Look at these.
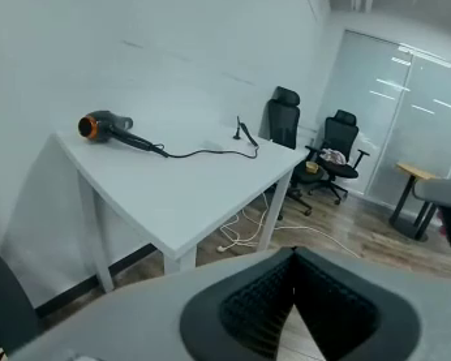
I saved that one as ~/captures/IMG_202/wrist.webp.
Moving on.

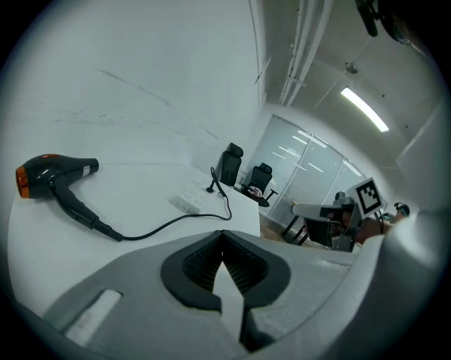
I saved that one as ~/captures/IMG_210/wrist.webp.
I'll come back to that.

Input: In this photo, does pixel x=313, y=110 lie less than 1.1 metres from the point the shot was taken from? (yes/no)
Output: No
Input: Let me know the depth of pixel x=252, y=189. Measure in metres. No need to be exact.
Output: 2.1 metres from the camera.
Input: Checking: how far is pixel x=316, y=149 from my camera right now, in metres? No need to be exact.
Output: Depth: 2.1 metres.
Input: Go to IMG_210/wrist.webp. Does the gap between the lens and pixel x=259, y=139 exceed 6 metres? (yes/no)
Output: No
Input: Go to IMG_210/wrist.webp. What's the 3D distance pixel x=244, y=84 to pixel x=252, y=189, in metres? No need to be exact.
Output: The distance is about 1.8 metres.
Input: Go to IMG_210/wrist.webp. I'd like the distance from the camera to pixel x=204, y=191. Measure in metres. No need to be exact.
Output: It's roughly 0.4 metres from the lens.
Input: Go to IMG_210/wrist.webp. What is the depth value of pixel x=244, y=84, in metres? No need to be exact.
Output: 0.9 metres from the camera.
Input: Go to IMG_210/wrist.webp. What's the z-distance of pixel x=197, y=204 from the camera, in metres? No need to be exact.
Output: Pixel x=197, y=204 sits about 0.3 metres away.
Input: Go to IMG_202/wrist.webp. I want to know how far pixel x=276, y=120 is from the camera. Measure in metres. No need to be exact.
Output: It's about 1.8 metres away.
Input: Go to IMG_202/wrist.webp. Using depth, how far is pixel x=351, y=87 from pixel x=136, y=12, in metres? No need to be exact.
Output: Best guess: 2.7 metres.
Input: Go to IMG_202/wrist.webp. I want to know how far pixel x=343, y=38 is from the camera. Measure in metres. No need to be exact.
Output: It's 2.0 metres away.
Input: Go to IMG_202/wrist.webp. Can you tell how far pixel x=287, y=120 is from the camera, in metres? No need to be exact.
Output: Depth: 1.9 metres.
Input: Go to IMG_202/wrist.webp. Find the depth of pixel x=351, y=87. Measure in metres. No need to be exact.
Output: Pixel x=351, y=87 sits about 2.1 metres away.
